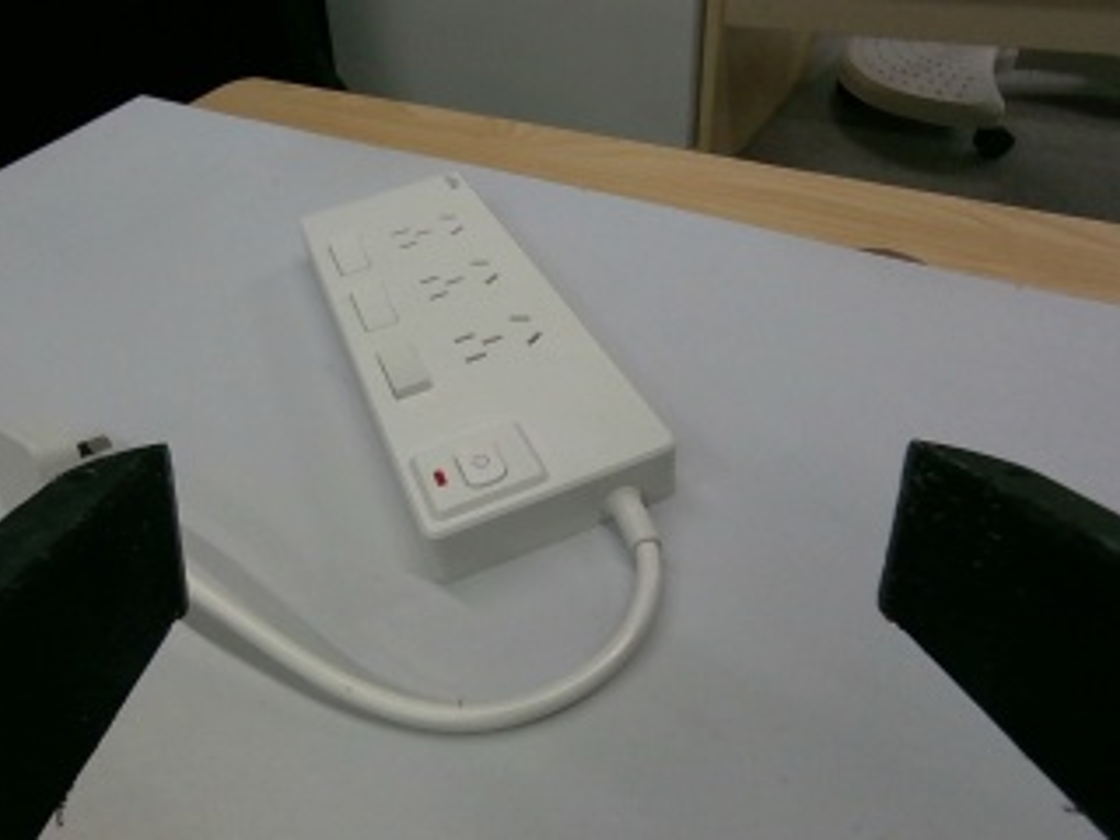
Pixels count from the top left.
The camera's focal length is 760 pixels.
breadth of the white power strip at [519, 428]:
0.08 m
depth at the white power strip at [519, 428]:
0.25 m
